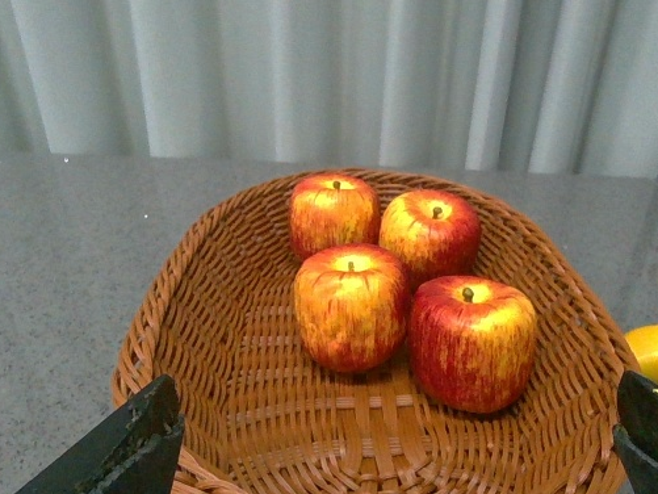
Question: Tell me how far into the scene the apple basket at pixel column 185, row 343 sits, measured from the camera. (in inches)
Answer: 10.7 inches.

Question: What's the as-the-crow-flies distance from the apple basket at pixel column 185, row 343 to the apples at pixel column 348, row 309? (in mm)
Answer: 87 millimeters.

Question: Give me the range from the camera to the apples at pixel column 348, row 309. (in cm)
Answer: 27.1 centimeters.

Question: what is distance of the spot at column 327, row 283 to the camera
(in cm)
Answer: 27.8 centimeters.

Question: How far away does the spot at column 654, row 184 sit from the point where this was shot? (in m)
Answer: 0.622 meters.

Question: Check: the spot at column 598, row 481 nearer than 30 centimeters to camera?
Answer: Yes.

